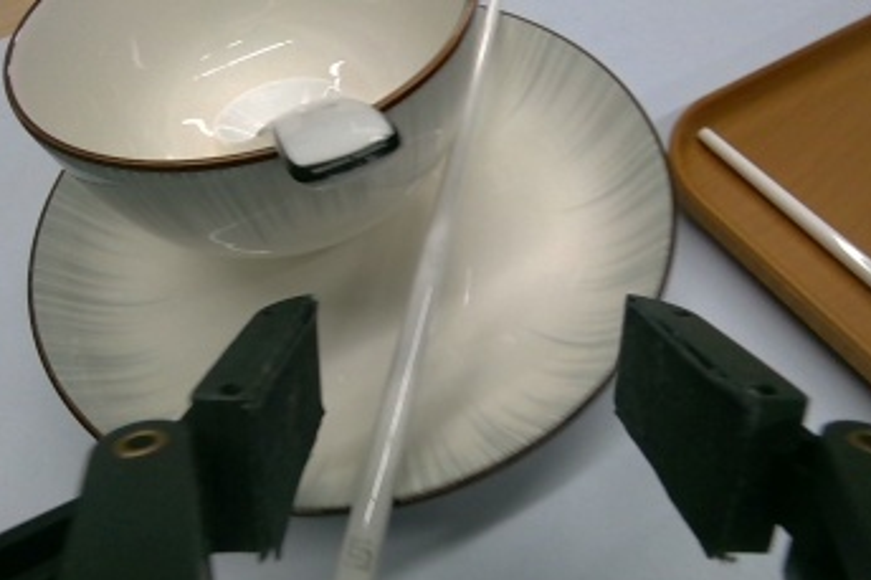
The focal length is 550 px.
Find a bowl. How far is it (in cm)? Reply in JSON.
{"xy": [153, 82], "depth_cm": 15.9}
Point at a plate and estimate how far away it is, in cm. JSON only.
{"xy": [143, 305], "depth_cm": 16.5}
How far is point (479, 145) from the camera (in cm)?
18.8
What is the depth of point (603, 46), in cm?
22.1
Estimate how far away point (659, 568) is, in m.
0.127
